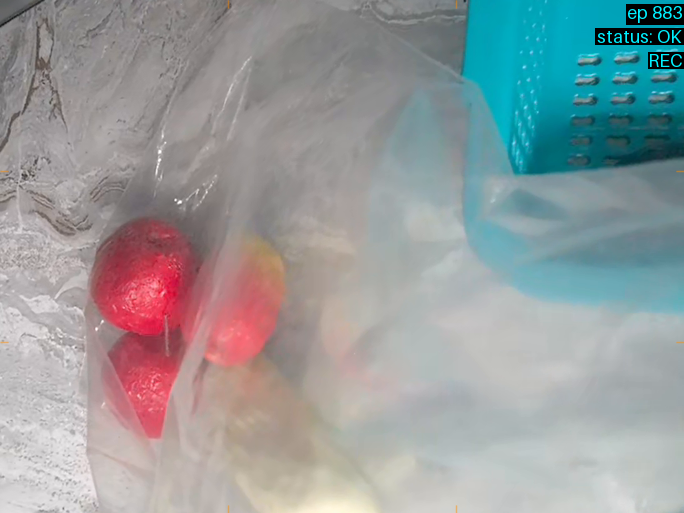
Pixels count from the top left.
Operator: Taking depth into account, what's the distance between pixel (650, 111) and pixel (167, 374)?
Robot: 26.5cm
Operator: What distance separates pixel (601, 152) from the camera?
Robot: 31.0cm
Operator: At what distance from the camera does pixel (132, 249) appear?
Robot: 29.6cm
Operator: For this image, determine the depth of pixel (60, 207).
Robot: 35.0cm
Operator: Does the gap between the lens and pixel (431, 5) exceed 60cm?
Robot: no
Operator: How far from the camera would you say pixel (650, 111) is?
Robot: 30.9cm
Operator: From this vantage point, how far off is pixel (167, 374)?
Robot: 29.5cm
